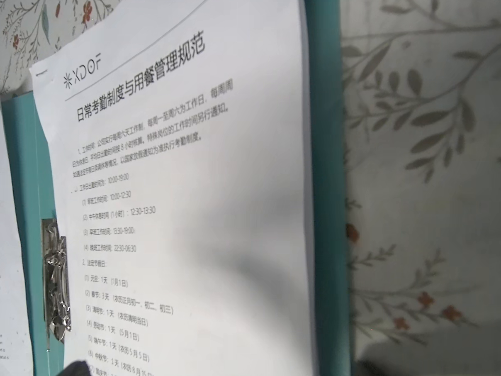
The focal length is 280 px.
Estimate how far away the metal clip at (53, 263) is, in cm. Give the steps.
Physical size ≈ 9.1 cm
Endpoints: (51, 219), (58, 340)
Apparent size = √((58 - 51)² + (340 - 219)²) = 121 px
Depth = focal length · physical size / apparent size = 280 · 9.1 / 121 = 21.1 cm
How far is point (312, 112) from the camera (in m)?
0.10
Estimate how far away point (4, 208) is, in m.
0.26
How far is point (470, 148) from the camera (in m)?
0.08
